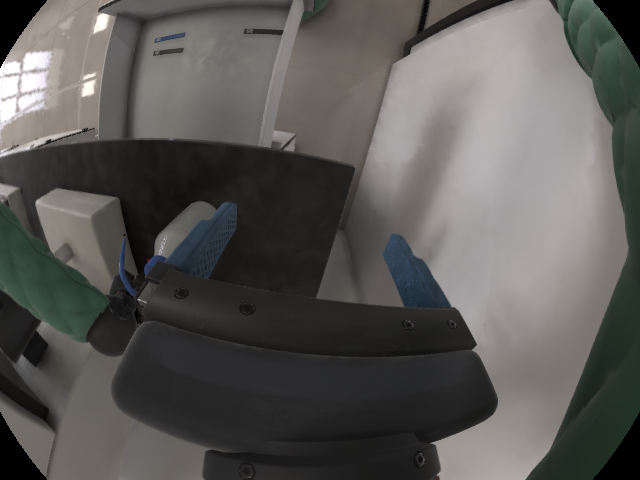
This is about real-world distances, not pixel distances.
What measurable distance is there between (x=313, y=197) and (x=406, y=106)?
64.8 cm

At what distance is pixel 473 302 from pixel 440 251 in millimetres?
153

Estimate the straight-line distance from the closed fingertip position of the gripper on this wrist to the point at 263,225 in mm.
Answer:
239

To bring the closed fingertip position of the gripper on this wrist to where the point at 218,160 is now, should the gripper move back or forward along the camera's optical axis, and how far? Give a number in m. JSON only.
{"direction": "forward", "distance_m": 0.154}

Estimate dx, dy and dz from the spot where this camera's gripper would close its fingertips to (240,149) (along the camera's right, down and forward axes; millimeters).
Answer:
(-118, -132, 148)

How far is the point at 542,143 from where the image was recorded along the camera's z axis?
0.184 meters

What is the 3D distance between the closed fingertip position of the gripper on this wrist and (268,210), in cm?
22.4

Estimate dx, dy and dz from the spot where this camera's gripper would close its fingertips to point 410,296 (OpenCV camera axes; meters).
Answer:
(0.056, 0.039, -0.037)

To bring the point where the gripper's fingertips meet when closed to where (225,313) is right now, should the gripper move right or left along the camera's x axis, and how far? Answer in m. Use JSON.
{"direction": "left", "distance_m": 0.022}

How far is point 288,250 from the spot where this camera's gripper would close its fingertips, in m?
0.254

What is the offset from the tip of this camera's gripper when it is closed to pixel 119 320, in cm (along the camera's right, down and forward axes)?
(-24.7, 10.7, 2.6)

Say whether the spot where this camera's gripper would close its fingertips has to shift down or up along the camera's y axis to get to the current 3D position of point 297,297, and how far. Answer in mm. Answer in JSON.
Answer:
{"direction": "down", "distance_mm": 24}

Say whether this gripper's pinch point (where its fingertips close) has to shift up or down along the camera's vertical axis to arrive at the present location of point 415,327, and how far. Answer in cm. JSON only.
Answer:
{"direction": "down", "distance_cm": 3.6}

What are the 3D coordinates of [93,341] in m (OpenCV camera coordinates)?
(-0.281, 0.126, 0.144)

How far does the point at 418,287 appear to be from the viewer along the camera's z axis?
0.110 m

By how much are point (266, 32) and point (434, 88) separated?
1.633 ft

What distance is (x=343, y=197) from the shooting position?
0.349 metres

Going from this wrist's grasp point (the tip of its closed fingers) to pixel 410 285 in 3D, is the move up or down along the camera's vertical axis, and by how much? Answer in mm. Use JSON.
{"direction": "down", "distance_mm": 33}

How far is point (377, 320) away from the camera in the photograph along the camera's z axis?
0.209ft

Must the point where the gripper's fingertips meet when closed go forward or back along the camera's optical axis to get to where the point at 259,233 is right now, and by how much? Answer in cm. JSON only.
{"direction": "forward", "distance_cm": 22.6}
